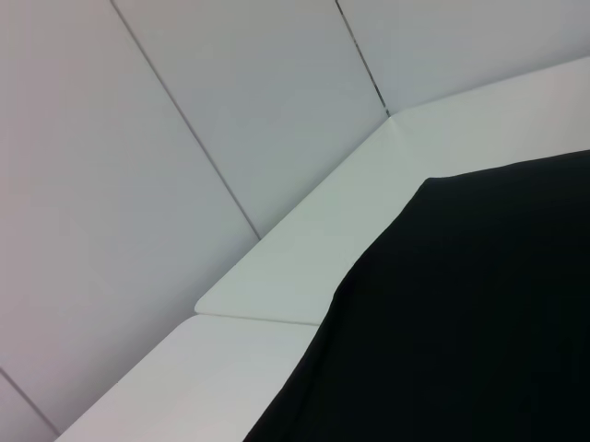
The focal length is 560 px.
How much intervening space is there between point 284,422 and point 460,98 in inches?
27.95

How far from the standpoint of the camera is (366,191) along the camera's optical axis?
83.9 cm

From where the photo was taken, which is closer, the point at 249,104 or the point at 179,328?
the point at 179,328

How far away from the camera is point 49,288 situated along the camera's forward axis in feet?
2.43

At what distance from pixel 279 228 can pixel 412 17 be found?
1.405ft

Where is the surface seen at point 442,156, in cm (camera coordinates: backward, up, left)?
(-80.4, 9.6, -20.4)

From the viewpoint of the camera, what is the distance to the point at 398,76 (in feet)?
3.45

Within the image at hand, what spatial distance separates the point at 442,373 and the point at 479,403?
1.80 inches

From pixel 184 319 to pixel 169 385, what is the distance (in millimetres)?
221

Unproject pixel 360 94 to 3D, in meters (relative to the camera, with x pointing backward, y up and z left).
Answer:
(-1.071, 0.246, -0.115)

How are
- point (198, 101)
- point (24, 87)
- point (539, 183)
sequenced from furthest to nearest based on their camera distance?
point (198, 101), point (24, 87), point (539, 183)

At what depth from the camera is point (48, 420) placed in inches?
29.44

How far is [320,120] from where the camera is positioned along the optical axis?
39.85 inches

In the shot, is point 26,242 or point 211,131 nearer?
point 26,242

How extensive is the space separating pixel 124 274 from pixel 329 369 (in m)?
0.41

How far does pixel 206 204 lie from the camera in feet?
2.88

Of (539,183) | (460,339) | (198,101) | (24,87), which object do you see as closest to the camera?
(460,339)

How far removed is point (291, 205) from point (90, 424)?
0.47 meters

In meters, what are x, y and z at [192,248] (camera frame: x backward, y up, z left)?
(-0.864, -0.039, 0.168)

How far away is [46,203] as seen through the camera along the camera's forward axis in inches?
28.94

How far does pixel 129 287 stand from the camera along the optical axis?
805 millimetres

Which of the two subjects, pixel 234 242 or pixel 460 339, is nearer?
pixel 460 339

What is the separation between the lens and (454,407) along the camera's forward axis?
0.39 m
